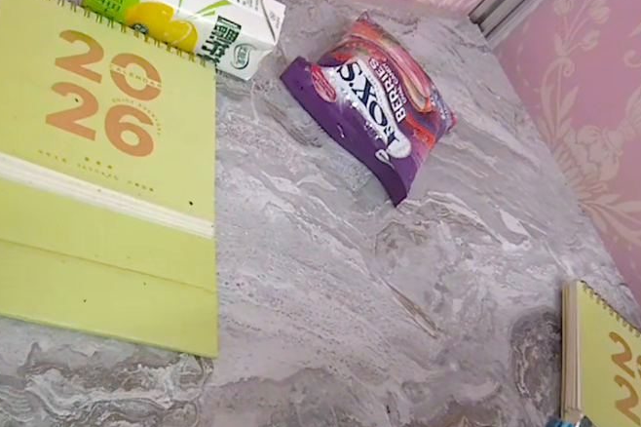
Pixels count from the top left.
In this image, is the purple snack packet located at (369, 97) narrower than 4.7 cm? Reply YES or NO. NO
